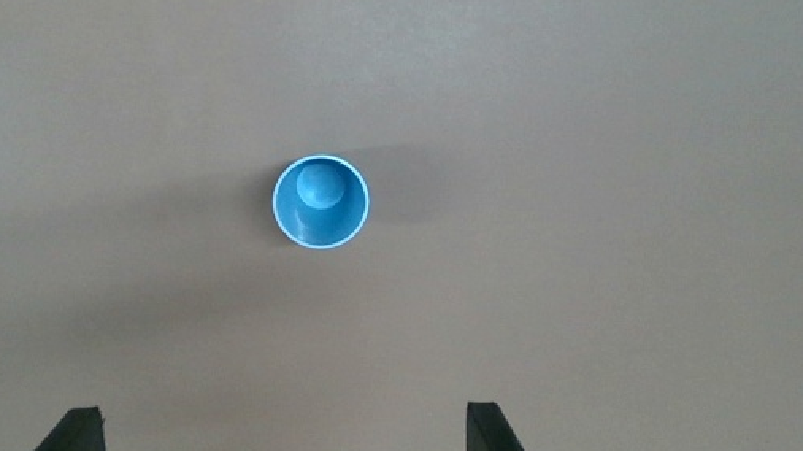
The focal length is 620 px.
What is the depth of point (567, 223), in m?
0.609
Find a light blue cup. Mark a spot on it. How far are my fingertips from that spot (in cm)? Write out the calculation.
Where the fingertips would meet: pixel (285, 415), depth ≈ 16.4 cm
Light blue cup: pixel (319, 196), depth ≈ 60.3 cm
Forward = object depth − fingertip depth = 60.3 − 16.4 = 43.9 cm
Right of the fingertips ≈ 0.5 cm
Down from the fingertips ≈ -5.5 cm
Straight-line distance = √(forward² + right² + down²) = √(43.9² + 0.5² + (-5.5)²) = 44.2 cm
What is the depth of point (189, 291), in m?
0.625
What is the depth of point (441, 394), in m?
0.640
